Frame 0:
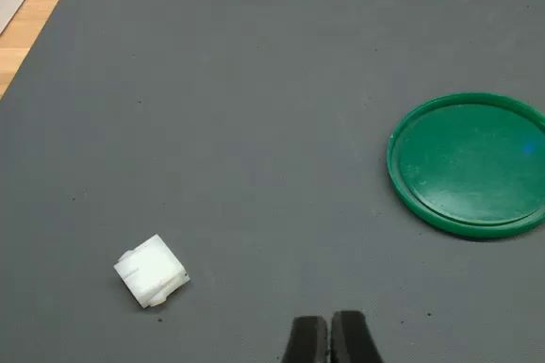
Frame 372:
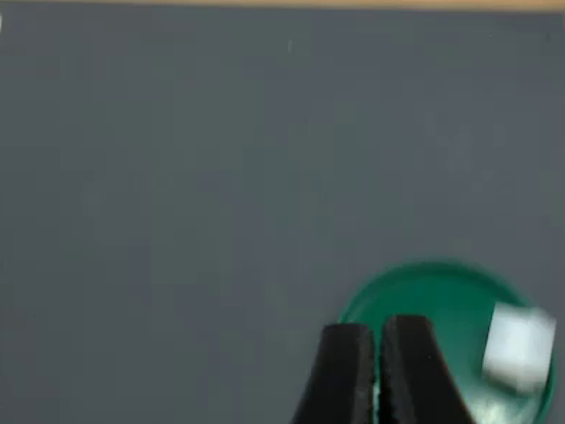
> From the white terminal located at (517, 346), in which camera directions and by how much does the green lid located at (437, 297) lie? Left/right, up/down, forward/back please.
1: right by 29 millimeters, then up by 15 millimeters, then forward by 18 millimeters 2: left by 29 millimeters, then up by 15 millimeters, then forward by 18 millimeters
2
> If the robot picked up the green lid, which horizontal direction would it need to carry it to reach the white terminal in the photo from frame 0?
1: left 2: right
1
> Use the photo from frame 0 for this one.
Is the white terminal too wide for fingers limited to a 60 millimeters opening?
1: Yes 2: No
2
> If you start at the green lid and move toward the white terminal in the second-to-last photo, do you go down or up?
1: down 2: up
1
